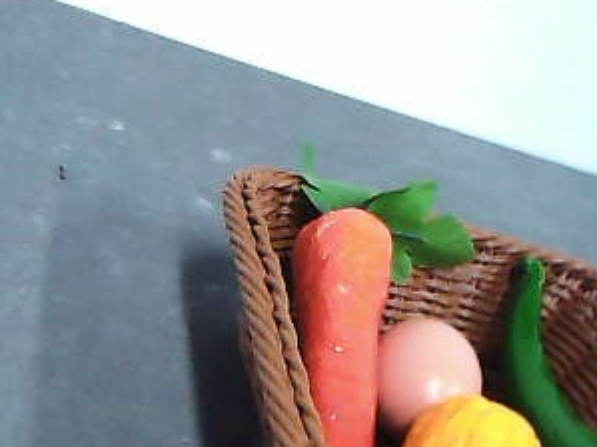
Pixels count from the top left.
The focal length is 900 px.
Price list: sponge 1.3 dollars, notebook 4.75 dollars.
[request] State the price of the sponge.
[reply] The sponge costs 1.3 dollars.
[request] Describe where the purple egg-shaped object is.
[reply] It's pink, not purple, and sits in the basket
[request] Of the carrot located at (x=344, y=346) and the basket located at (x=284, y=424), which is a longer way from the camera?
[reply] carrot
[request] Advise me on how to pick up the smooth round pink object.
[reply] Grip gently around its sides so it doesn't slip
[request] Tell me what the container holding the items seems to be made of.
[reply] Brown woven wicker
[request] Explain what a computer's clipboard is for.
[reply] It temporarily holds copied or cut data so that it can be pasted elsewhere.
